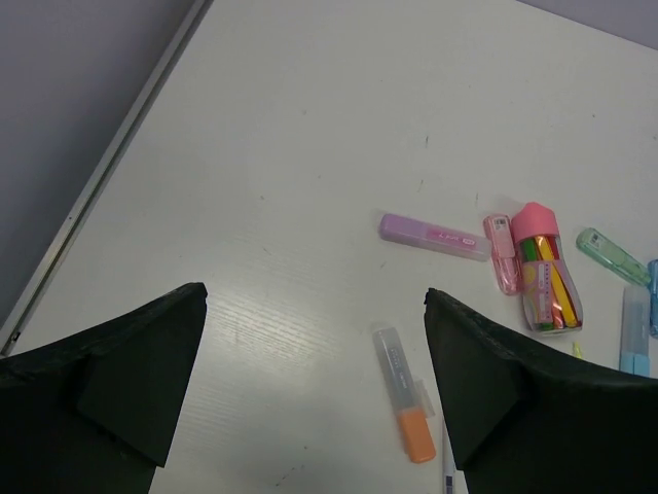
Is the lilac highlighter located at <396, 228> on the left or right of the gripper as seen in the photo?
right
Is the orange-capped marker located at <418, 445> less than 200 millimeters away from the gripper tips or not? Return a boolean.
false
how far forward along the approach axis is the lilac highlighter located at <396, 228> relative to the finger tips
192 millimeters
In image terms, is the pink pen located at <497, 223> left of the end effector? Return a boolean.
false
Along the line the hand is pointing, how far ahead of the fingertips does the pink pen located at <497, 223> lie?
209 millimeters
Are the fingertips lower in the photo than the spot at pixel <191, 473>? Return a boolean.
false
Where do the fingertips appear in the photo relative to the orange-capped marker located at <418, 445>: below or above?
above
